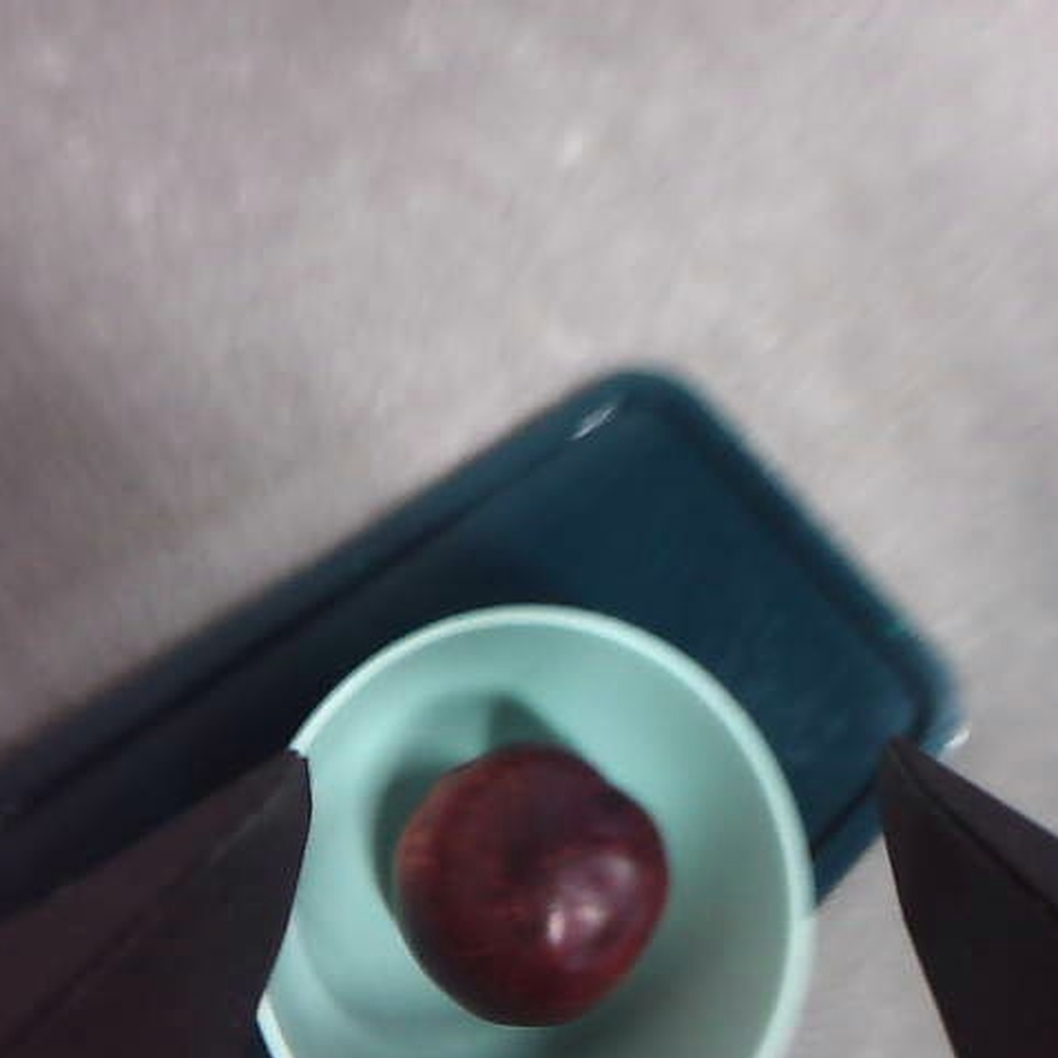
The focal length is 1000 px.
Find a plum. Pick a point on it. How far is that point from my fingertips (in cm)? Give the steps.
Where the fingertips would meet: pixel (606, 773), depth ≈ 12.3 cm
Plum: pixel (532, 882), depth ≈ 21.7 cm
Ahead = object depth - fingertip depth = 21.7 - 12.3 = 9.4 cm
Right of the fingertips ≈ -1.5 cm
Down from the fingertips ≈ 4.6 cm
Distance = √(ahead² + right² + down²) = √(9.4² + (-1.5)² + 4.6²) = 10.6 cm
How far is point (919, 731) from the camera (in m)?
0.314
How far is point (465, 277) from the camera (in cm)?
34.3
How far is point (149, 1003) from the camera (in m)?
0.087
